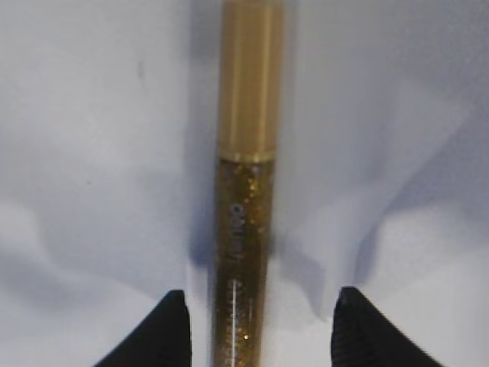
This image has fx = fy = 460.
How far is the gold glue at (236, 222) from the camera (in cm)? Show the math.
Actual size ≈ 1.3 cm
Edge pixels: (216, 222), (270, 224)
Size in pixels = √((270 - 216)² + (224 - 222)²) = 54 px
Distance from the camera = focal length × actual size / size in pixels = 460 × 1.3 / 54 = 11.1 cm
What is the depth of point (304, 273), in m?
0.13
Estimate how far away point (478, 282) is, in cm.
12.4
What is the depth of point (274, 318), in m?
0.14
